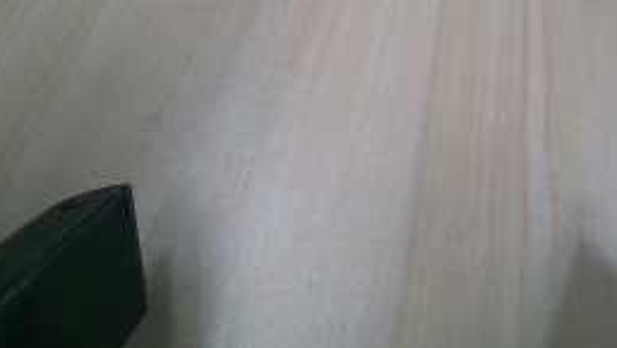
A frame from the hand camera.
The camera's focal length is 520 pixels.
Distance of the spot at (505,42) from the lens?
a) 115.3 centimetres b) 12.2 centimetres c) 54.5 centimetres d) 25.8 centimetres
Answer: b)
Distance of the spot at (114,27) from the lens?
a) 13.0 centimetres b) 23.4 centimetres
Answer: a)
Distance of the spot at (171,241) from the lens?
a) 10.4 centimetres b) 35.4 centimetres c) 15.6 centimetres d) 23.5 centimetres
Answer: a)
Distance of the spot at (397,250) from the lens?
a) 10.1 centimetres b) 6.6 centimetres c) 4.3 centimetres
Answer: a)
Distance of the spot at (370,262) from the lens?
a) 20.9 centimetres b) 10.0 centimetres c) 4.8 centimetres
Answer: b)
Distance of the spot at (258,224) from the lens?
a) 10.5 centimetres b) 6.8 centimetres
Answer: a)
